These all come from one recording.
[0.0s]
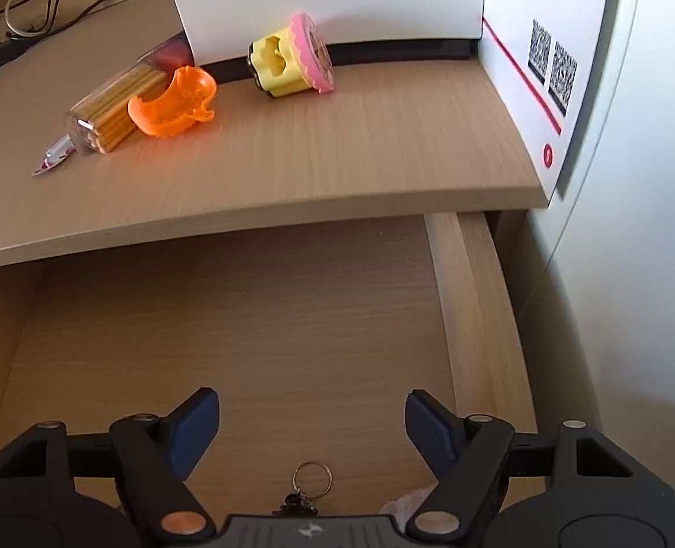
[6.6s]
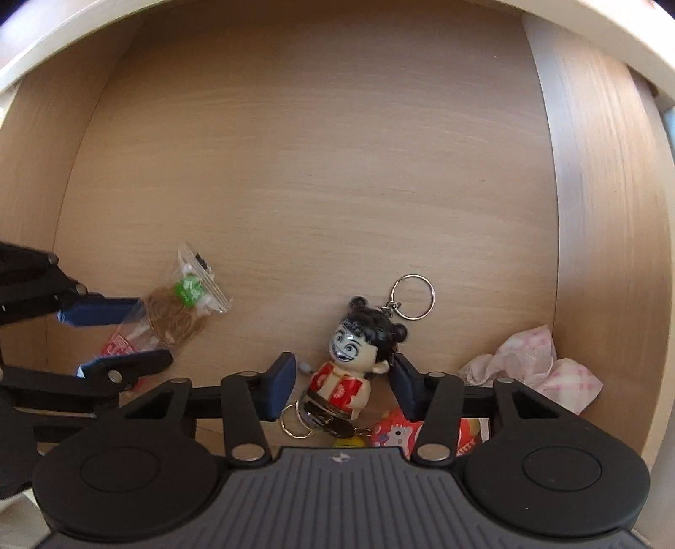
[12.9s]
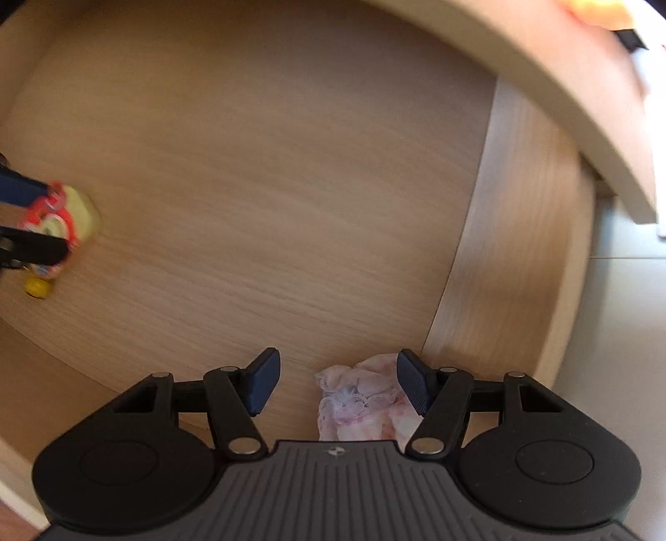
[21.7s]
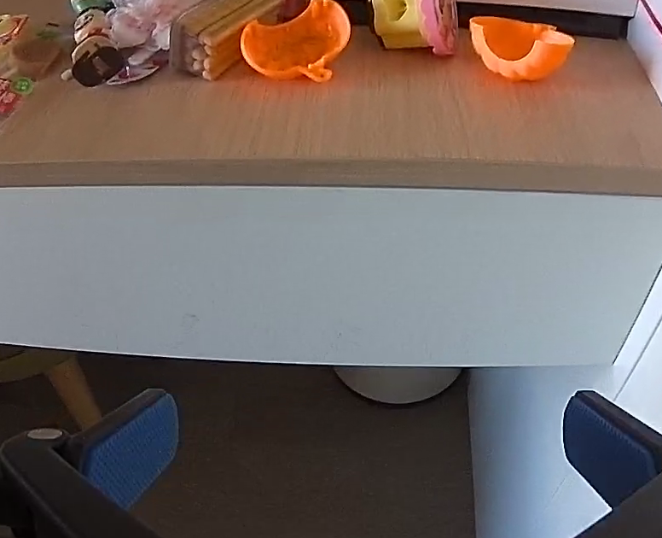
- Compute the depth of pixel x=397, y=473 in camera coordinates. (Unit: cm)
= 96.7
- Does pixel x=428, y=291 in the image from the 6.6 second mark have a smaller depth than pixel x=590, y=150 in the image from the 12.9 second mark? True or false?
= False
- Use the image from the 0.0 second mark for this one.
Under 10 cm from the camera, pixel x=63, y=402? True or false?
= False
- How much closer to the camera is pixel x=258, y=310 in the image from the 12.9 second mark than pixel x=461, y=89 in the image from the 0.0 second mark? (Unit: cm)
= 9.4
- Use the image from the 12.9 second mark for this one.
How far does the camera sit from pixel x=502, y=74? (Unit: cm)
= 8.3
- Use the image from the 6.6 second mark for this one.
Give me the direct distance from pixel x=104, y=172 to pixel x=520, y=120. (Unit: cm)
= 32.7
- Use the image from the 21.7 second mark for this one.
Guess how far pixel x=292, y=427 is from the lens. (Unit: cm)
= 102.0
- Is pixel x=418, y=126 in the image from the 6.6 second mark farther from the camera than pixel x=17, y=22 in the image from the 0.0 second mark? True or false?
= False
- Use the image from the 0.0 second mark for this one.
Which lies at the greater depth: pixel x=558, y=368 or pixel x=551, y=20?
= pixel x=558, y=368
